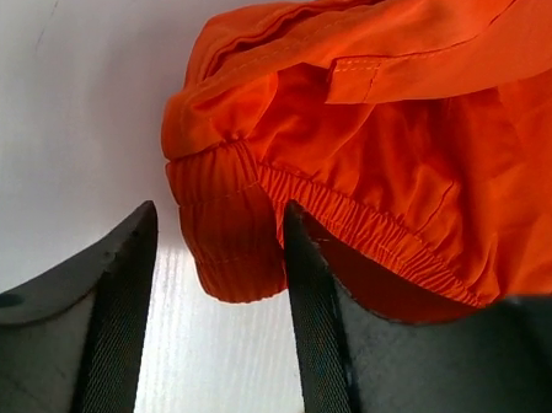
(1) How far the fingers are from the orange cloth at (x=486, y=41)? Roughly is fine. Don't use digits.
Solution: Thirteen centimetres
